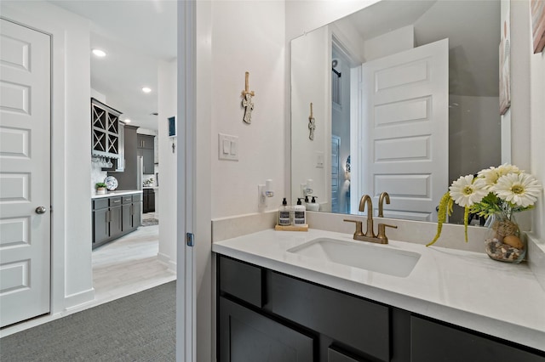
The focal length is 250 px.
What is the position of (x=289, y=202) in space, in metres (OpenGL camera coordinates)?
(0.10, -0.14, -1.59)

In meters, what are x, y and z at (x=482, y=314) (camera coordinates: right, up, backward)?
(0.44, -0.28, -0.54)

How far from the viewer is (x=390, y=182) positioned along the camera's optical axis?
1.26m

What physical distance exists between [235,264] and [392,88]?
1107 millimetres

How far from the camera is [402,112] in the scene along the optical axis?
1.21m

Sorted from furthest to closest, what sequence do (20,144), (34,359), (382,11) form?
(20,144) > (34,359) > (382,11)

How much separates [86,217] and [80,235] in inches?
6.7

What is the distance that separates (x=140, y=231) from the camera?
548 cm

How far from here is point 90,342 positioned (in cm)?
173

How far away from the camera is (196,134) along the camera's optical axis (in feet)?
3.60

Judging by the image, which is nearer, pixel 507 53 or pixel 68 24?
pixel 507 53

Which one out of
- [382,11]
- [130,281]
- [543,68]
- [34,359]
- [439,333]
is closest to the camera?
[439,333]

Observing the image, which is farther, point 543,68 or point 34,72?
point 34,72

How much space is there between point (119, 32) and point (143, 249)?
3065 millimetres

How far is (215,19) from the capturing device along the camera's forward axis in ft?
3.89

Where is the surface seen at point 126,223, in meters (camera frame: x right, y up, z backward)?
(-2.81, -0.83, -4.90)

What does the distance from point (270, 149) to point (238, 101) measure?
13.3 inches

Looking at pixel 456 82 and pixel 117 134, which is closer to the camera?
pixel 456 82

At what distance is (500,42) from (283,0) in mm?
1169

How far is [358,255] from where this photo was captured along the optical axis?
1146 mm

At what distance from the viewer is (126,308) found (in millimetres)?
2176

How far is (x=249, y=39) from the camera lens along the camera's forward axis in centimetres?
136

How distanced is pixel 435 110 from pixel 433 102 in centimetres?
4
